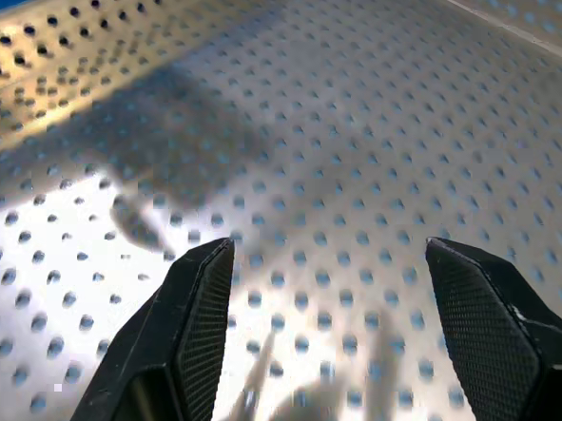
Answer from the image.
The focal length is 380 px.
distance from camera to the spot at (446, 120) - 236 mm
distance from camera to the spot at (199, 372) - 70 mm
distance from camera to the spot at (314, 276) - 180 mm
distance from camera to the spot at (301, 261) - 184 mm
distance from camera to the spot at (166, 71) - 254 mm
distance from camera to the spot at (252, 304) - 172 mm
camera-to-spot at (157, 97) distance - 241 mm
